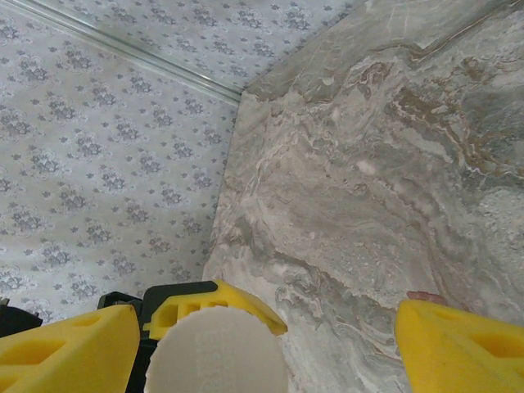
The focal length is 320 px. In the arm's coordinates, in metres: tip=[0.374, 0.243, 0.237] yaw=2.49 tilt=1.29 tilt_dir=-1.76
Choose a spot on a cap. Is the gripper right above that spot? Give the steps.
Cap: pixel (217, 352)
Going straight down, the gripper lands at: (266, 317)
Offset right in the picture ≈ -0.001 m
Offset up in the picture ≈ -0.009 m
Picture right, in the arm's axes = (cos(yaw), sin(yaw)) = (cos(2.49), sin(2.49)) = (-0.795, 0.606)
Picture up, in the arm's axes = (-sin(yaw), cos(yaw)) = (-0.606, -0.795)
Move = offset right * picture right + offset up * picture up = -0.001 * (-0.795, 0.606) + (-0.009) * (-0.606, -0.795) = (0.006, 0.007) m
Target = tip + move = (0.374, 0.243) + (0.006, 0.007) = (0.380, 0.250) m
Distance to move = sqrt(0.006^2 + 0.007^2) = 0.009 m
Lined up (within 0.02 m)? 0.009 < 0.02, so yes
